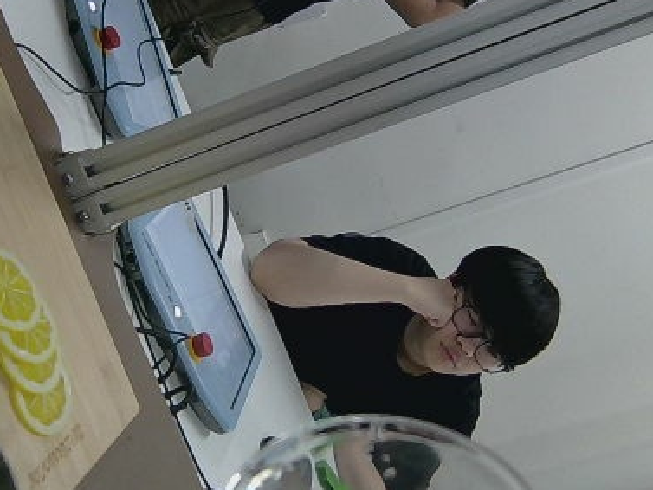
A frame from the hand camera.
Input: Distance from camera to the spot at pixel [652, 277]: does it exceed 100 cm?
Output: Yes
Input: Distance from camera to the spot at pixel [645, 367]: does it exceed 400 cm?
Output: No
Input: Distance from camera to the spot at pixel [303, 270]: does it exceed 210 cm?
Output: No
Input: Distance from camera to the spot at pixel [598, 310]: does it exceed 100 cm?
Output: Yes
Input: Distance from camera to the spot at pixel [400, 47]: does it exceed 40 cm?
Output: Yes
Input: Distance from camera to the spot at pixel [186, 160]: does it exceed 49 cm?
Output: Yes
